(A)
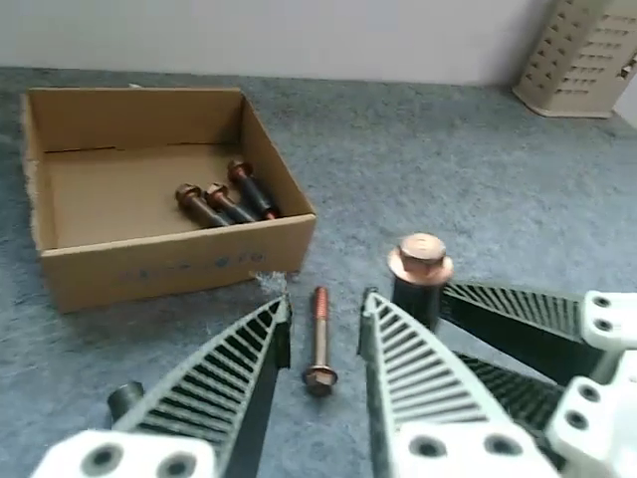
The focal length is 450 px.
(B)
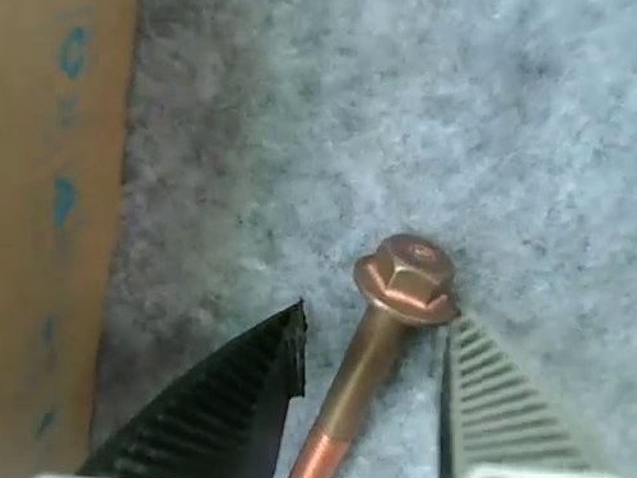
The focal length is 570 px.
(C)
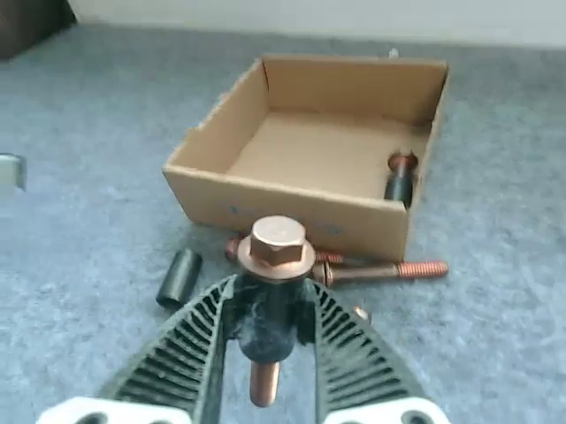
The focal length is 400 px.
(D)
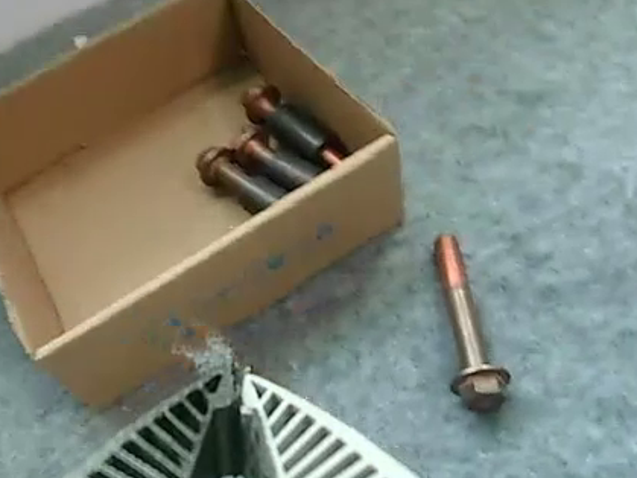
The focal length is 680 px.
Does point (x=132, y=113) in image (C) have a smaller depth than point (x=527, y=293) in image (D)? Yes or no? no
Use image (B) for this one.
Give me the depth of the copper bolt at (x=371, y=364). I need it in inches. approximately 4.7 inches
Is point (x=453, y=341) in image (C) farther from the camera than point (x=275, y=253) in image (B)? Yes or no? yes
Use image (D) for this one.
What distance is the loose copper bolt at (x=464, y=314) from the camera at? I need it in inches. approximately 10.1 inches
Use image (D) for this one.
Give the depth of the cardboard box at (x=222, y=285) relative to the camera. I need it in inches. approximately 10.2 inches
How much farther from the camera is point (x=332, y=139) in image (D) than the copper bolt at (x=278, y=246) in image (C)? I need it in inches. 8.3 inches
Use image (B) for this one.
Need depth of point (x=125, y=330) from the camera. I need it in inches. approximately 5.2 inches
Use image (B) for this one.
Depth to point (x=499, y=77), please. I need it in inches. approximately 4.1 inches
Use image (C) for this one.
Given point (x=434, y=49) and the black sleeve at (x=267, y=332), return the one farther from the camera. point (x=434, y=49)
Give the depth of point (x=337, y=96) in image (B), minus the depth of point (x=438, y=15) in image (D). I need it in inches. -10.4 inches
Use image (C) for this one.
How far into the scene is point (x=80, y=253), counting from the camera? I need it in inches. approximately 11.4 inches
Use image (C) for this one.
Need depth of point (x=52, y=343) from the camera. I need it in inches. approximately 9.4 inches
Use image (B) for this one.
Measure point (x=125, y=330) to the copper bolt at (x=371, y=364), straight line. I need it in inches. approximately 2.2 inches
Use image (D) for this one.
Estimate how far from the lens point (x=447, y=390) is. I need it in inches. approximately 9.9 inches
